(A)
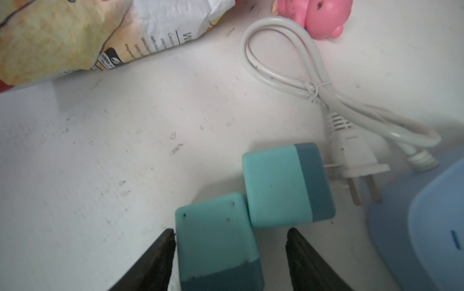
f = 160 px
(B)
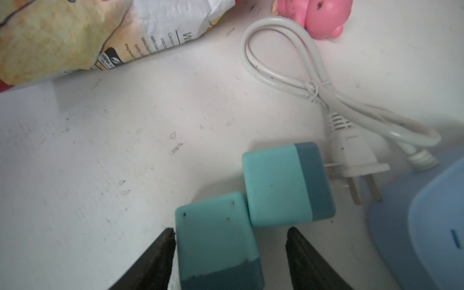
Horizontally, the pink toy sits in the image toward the right.
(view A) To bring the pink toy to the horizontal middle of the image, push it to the left.
